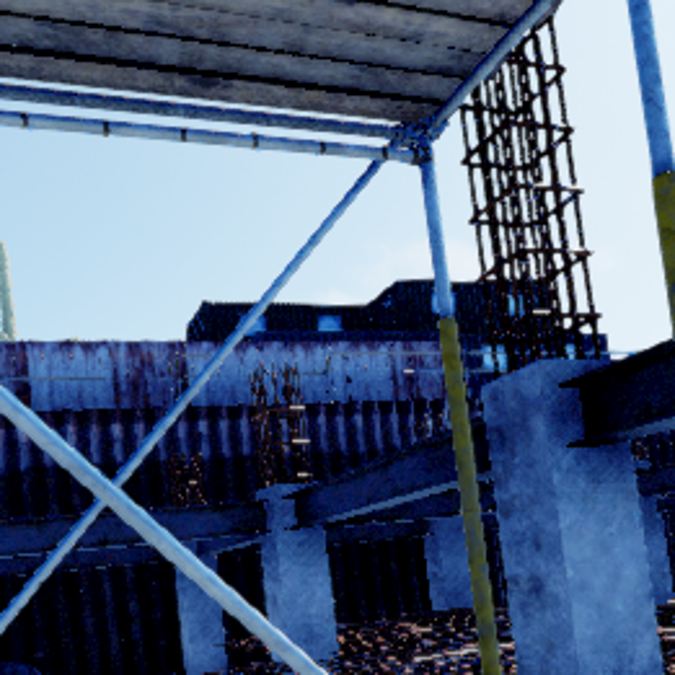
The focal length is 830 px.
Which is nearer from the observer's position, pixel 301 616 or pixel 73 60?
pixel 73 60

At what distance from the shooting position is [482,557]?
403 cm

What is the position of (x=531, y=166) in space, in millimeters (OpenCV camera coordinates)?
(1183, -966, 5481)

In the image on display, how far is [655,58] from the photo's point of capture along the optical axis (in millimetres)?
3218

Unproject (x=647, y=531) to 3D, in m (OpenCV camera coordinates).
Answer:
(4.27, 2.73, 11.20)

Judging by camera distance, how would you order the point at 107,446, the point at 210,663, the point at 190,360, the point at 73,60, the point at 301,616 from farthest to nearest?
1. the point at 190,360
2. the point at 107,446
3. the point at 210,663
4. the point at 301,616
5. the point at 73,60

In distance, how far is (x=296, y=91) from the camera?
4220 millimetres

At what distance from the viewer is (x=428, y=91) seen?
172 inches

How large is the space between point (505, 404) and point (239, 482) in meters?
14.8

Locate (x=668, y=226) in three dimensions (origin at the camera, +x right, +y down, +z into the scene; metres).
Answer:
(1.14, -0.34, 3.04)

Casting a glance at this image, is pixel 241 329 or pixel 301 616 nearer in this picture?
pixel 241 329

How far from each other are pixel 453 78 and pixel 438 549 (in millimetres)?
12443

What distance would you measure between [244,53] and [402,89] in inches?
32.4

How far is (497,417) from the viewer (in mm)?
5302

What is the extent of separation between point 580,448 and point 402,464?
233 cm

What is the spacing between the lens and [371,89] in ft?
14.1

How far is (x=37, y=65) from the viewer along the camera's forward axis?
378 centimetres

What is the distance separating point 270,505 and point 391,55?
6.20 m

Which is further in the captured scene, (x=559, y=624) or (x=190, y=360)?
(x=190, y=360)

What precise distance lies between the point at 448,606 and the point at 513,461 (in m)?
11.0

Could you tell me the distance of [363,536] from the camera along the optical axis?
15205mm

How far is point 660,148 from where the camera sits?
10.2ft

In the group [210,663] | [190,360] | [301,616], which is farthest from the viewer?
[190,360]
